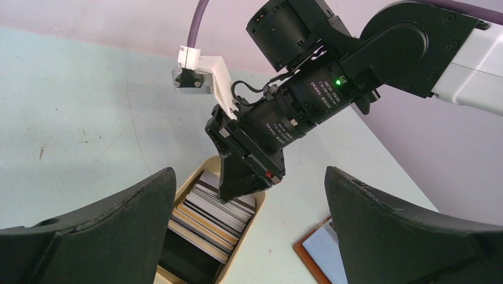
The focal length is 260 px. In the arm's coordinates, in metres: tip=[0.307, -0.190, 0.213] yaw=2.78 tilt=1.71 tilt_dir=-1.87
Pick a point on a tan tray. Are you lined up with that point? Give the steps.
Tan tray: at (210, 163)
Going straight down, the gripper lands: below the picture
Error right in the picture ~ 0.011 m
Error up in the picture ~ 0.159 m
Picture right, in the arm's axes = (cos(yaw), sin(yaw)) = (cos(2.78), sin(2.78)) = (-0.935, 0.354)
Picture up, in the arm's axes = (-sin(yaw), cos(yaw)) = (-0.354, -0.935)
Move = error right * picture right + error up * picture up = 0.011 * (-0.935, 0.354) + 0.159 * (-0.354, -0.935) = (-0.067, -0.145) m
New position = tip + move = (0.307, -0.190) + (-0.067, -0.145) = (0.240, -0.335) m
Length of the move = sqrt((-0.067)**2 + (-0.145)**2) = 0.160 m
Lined up (within 0.02 m)? 0.160 >= 0.02, so no
